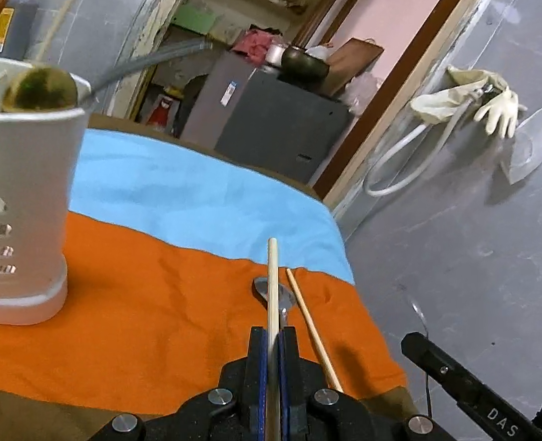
Depth of the blue cloth at (193, 191) from the viewer? Answer: Approximately 31.9 centimeters
At which pixel can you see a wooden chopstick, and how far away, in centimetres? Answer: (272, 291), 13.4 centimeters
What's the distance from my viewpoint to pixel (275, 200)? Answer: Approximately 39.8 centimeters
What is the direct line distance between pixel (151, 194) and pixel (105, 63)? Answer: Approximately 49.6 centimeters
